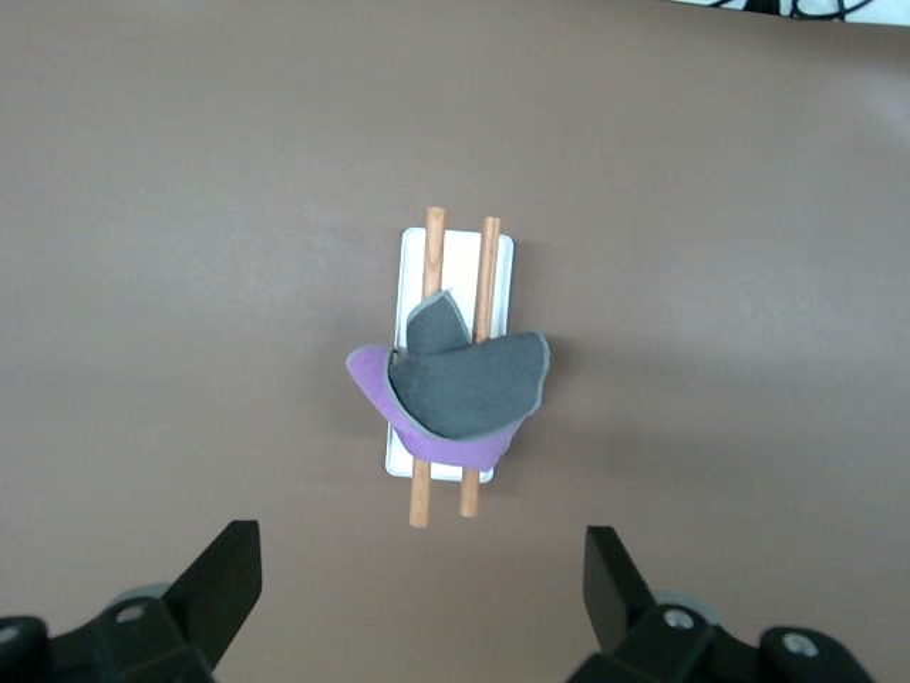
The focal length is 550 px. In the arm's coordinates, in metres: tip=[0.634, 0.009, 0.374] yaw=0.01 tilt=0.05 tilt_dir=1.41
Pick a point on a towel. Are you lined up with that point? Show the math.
Towel: at (464, 393)
Spot straight below the gripper: (443, 421)
Gap right in the image ≈ 0.016 m
Gap up in the image ≈ 0.020 m
Image right, in the arm's axes = (cos(yaw), sin(yaw)) = (cos(0.01), sin(0.01)) = (1.000, 0.010)
Image up, in the arm's axes = (-sin(yaw), cos(yaw)) = (-0.010, 1.000)
Move = gap right × image right + gap up × image up = 0.016 × (1.000, 0.010) + 0.020 × (-0.010, 1.000) = (0.016, 0.020) m
New position = tip + move = (0.634, 0.009) + (0.016, 0.020) = (0.650, 0.029) m
Length of the move = √(0.016² + 0.020²) = 0.026 m
Lined up (within 0.02 m)? 0.026 ≥ 0.02, so no
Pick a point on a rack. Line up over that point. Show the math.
Rack: at (455, 263)
Spot straight below the gripper: (443, 421)
Gap right in the image ≈ 0.011 m
Gap up in the image ≈ 0.131 m
Image right, in the arm's axes = (cos(yaw), sin(yaw)) = (cos(0.01), sin(0.01)) = (1.000, 0.010)
Image up, in the arm's axes = (-sin(yaw), cos(yaw)) = (-0.010, 1.000)
Move = gap right × image right + gap up × image up = 0.011 × (1.000, 0.010) + 0.131 × (-0.010, 1.000) = (0.010, 0.131) m
New position = tip + move = (0.634, 0.009) + (0.010, 0.131) = (0.644, 0.140) m
Length of the move = √(0.010² + 0.131²) = 0.131 m
Lined up before the move (within 0.02 m)? 0.131 ≥ 0.02, so no
